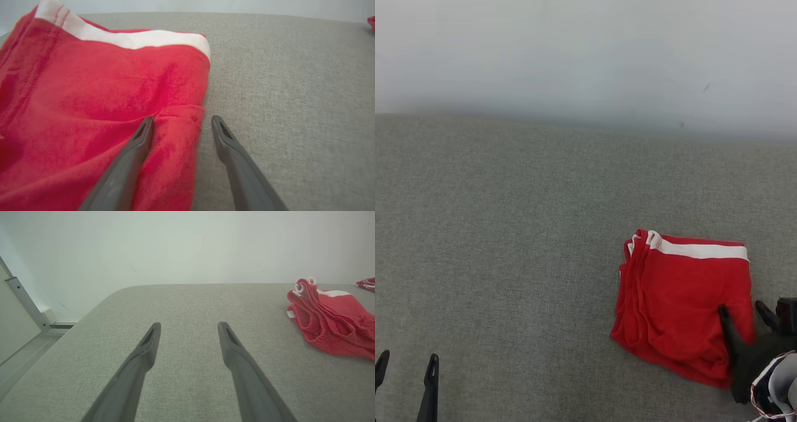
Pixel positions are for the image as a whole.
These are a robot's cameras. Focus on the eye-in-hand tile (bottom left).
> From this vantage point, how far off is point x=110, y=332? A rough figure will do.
0.30 m
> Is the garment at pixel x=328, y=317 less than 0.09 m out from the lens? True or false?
false
